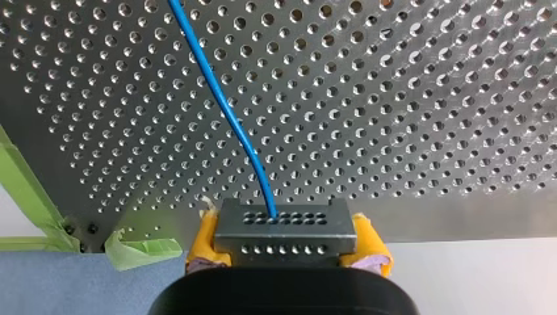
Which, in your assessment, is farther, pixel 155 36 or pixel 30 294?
pixel 30 294

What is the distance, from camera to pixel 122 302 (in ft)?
1.806

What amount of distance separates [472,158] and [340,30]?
157 mm

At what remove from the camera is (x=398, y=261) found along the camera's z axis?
1.413 ft

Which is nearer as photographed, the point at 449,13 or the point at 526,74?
the point at 449,13

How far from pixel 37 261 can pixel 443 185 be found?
1.652 feet

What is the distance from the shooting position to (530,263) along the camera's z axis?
1.337 feet

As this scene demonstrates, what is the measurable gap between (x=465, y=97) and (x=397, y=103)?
51mm

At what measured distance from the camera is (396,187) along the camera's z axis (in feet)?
1.176

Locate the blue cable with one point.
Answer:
(220,99)

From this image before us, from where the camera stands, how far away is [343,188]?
0.368 m

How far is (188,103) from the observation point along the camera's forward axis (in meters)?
0.326

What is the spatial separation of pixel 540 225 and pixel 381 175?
162mm

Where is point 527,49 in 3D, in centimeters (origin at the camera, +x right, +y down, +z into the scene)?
(17.0, -8.2, 27.2)

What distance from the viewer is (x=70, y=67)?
1.029 ft

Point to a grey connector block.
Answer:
(283,229)

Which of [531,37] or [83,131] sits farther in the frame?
[83,131]

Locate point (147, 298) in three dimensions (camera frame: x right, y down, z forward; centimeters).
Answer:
(-18.1, 17.8, 54.3)

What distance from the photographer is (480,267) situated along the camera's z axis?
420 millimetres
